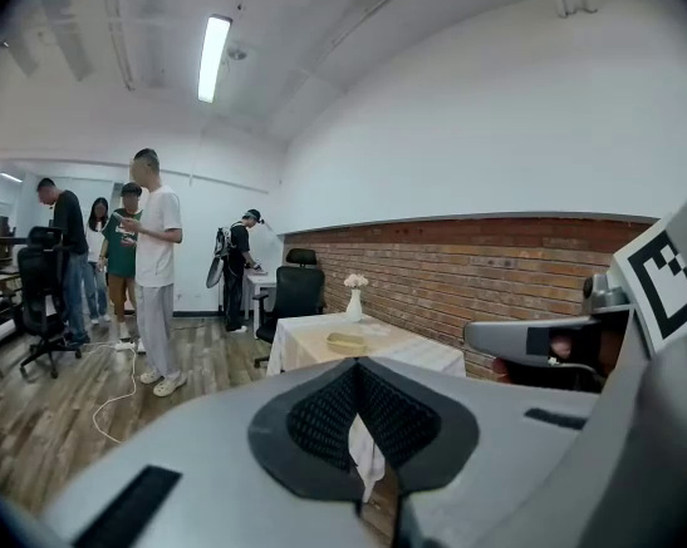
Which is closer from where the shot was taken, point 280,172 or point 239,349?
point 239,349

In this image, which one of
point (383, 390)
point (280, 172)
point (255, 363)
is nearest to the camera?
point (383, 390)

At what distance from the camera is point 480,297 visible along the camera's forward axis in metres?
0.874

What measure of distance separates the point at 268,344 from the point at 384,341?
70.80 inches

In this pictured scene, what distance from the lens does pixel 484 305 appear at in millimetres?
854

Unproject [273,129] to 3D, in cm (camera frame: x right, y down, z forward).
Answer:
(-121.8, -242.8, 263.4)

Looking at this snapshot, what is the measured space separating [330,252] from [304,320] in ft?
3.376

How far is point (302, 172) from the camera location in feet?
7.836

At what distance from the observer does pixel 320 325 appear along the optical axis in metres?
1.047

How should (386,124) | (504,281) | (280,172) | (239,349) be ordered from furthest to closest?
(280,172), (239,349), (386,124), (504,281)

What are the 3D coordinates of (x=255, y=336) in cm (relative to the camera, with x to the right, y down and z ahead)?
(-115.3, 82.8, 233.1)

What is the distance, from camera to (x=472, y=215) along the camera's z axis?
0.819 m

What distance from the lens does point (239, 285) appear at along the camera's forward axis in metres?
2.439

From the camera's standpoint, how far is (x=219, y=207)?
2.551 m

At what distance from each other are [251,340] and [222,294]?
903 millimetres

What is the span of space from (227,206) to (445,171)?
117.49 inches

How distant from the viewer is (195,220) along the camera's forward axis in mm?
2369

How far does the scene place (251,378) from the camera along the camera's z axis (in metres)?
1.528

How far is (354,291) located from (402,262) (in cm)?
41.3

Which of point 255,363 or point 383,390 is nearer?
point 383,390

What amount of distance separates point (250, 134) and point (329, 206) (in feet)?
7.737

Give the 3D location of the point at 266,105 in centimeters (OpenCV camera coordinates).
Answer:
(-114.1, -241.6, 208.2)
